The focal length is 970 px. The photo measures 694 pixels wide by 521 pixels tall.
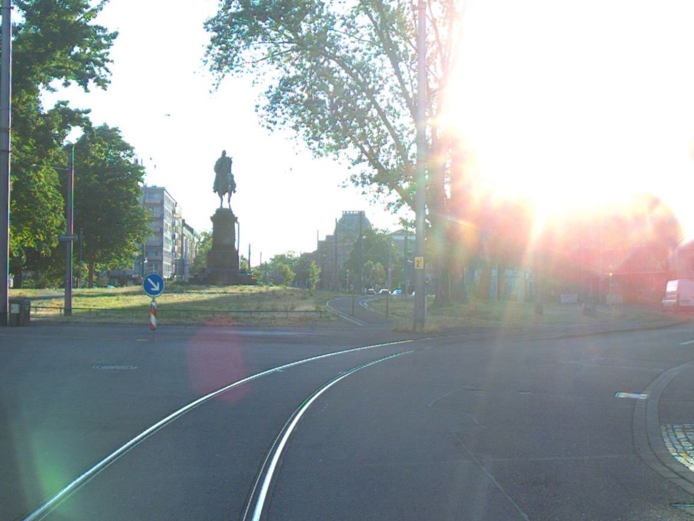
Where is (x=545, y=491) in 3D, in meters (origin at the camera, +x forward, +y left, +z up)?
(7.60, -1.56, -1.73)

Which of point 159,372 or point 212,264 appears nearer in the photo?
point 159,372

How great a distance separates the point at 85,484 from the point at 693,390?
11439 mm

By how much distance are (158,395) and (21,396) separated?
71.7 inches

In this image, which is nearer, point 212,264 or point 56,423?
point 56,423

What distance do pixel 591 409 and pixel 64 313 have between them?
33440mm

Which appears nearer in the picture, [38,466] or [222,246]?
[38,466]

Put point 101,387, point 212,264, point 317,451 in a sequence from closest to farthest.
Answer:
1. point 317,451
2. point 101,387
3. point 212,264

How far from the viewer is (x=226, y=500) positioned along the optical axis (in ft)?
23.2

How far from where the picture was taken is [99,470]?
26.4 feet

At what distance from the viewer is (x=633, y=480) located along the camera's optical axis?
26.9 ft

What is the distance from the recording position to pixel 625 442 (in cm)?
1033

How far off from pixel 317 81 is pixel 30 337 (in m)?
18.6

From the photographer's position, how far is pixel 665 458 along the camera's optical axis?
9394 millimetres

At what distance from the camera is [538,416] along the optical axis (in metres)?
12.3

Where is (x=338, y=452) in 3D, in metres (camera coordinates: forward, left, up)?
(9.08, 0.08, -1.73)

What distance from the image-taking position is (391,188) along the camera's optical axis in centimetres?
4643

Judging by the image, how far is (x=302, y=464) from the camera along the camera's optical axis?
834 centimetres

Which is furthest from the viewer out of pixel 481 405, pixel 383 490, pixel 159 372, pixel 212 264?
pixel 212 264

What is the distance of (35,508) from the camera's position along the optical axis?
21.9ft

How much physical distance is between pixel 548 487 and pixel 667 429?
404 centimetres

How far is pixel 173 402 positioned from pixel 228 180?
67.3 meters

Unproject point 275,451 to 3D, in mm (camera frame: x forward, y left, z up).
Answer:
(9147, 683, -1727)
